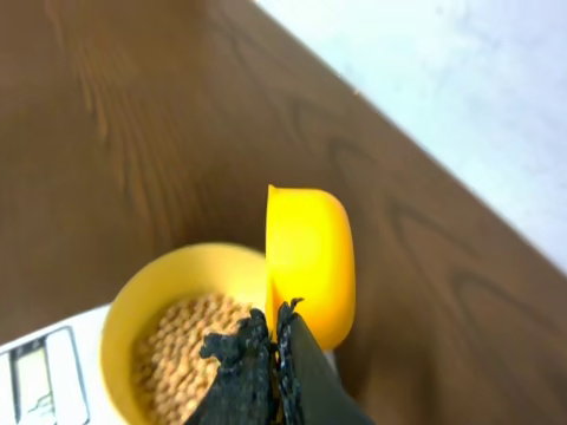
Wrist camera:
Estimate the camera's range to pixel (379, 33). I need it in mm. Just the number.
488
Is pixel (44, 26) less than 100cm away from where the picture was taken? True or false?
true
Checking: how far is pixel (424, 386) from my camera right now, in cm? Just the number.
29.3
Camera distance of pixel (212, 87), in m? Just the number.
0.506
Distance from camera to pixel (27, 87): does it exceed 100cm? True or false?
false
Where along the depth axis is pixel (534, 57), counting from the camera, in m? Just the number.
0.353
